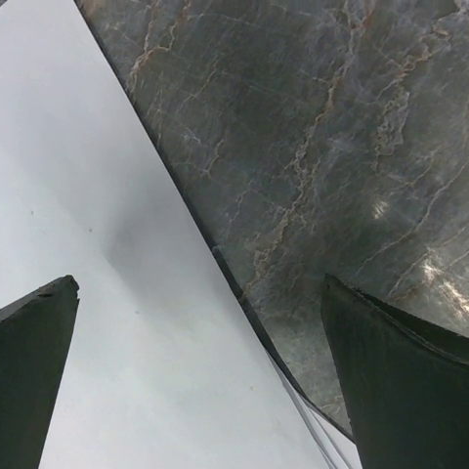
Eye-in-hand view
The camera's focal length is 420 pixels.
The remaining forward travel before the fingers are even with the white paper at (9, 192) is 4.9 centimeters.
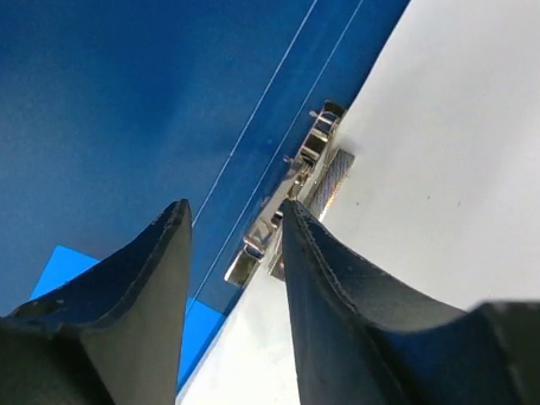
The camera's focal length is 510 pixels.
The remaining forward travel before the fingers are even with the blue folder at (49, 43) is 10.8 centimeters.
